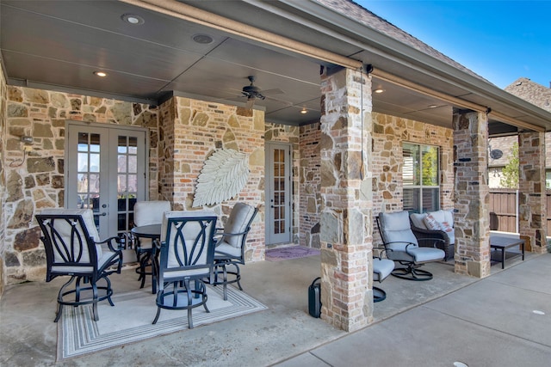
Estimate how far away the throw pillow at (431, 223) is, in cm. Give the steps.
Edges: (425, 214), (440, 230)
Physical size ≈ 40.1 cm
Size in the image = √((440 - 425)² + (230 - 214)²) = 22 px
Focal length ≈ 320 px
Distance from the camera = focal length · physical size / size in the image = 320 · 40.1 / 22 = 583.3 cm
